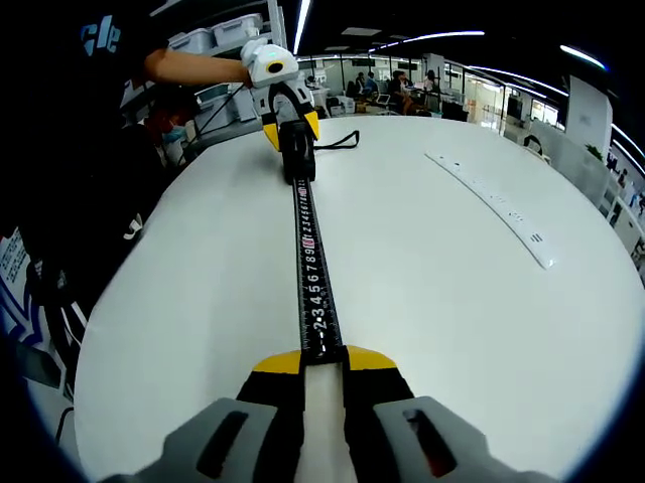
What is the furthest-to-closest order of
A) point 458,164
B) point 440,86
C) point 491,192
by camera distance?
point 440,86 > point 458,164 > point 491,192

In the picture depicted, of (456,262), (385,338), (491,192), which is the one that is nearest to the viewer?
(385,338)

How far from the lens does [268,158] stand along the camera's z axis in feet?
1.29

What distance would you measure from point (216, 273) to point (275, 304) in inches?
2.96

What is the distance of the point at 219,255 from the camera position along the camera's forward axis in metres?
0.20

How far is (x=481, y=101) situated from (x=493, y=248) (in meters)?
6.36

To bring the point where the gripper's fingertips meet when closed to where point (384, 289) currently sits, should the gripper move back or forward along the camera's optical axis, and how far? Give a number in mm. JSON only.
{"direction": "forward", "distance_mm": 31}

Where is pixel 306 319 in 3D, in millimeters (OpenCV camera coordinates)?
(-13, 47, 131)

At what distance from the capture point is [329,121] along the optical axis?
619 mm

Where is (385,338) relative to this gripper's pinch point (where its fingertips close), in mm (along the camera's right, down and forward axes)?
(35, -1, 3)

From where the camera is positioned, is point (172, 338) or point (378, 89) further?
point (378, 89)

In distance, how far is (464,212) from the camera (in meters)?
0.21

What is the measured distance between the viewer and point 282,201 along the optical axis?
26.0 cm

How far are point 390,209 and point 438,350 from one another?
0.16 meters

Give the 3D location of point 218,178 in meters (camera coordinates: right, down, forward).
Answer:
(-0.210, -0.134, 0.360)

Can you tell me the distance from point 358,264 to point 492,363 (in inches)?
5.41

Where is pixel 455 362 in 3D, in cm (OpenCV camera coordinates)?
(8.5, 7.7, 10.7)

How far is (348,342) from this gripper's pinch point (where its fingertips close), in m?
0.01

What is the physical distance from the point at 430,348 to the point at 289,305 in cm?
10.7

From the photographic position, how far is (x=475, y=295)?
13.9cm

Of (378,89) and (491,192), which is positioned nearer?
(491,192)

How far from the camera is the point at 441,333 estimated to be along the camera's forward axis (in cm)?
12.4

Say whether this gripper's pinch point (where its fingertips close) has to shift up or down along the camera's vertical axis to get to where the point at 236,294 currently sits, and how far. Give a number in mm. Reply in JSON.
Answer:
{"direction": "up", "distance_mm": 22}

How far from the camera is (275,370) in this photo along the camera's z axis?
0.08 meters

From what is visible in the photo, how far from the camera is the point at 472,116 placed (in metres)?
3.72

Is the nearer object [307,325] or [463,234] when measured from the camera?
[307,325]

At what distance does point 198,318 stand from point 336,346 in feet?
0.39
